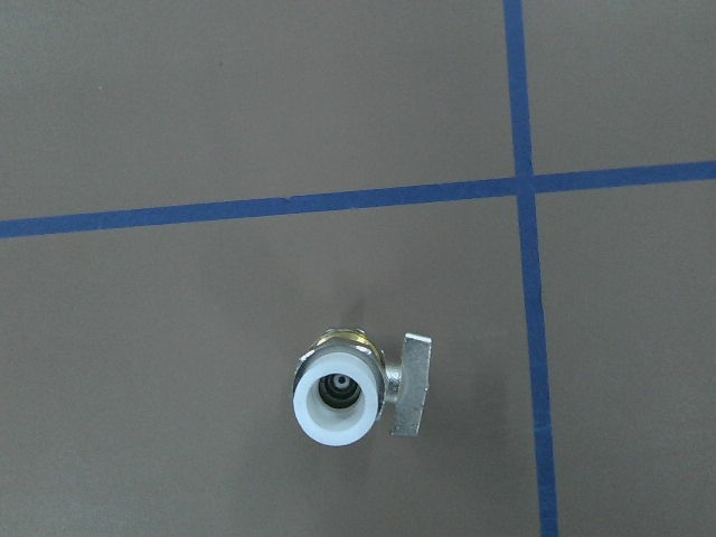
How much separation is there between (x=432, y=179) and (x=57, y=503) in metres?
0.290

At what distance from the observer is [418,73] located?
0.288 meters

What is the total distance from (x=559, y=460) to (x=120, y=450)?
0.833 feet

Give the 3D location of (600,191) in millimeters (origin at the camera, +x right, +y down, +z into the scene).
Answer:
(134, -44, 288)

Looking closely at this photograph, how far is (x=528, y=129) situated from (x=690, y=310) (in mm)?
136

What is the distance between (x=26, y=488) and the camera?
0.306 metres

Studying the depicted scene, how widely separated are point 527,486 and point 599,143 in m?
0.197

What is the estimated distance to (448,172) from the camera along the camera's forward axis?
0.290 meters

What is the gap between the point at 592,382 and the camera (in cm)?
29.3

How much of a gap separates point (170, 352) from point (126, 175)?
10.5cm

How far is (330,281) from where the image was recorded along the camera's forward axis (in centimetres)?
29.5

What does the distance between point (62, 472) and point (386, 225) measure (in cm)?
24.0

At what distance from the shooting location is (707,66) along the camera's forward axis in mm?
284

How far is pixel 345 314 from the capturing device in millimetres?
295

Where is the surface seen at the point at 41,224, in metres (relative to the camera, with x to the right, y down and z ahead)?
(-0.182, -0.027, 0.299)

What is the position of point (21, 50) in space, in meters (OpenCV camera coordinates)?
(-0.192, -0.126, 0.294)

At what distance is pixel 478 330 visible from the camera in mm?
293

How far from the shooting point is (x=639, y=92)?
28.5cm
